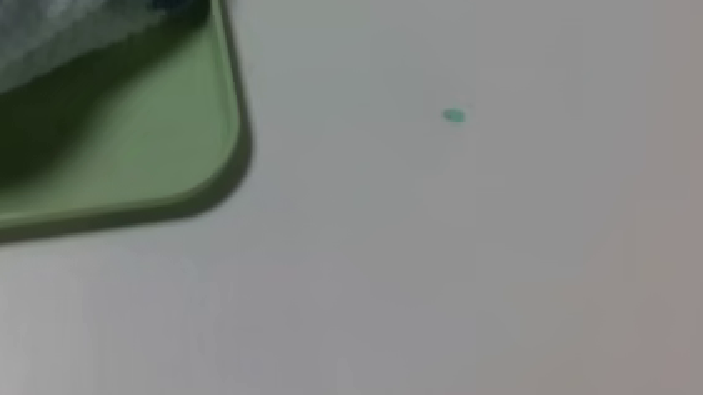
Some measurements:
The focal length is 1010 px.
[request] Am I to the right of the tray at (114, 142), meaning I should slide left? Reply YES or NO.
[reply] YES
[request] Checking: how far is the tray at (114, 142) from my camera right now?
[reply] 39.8 centimeters
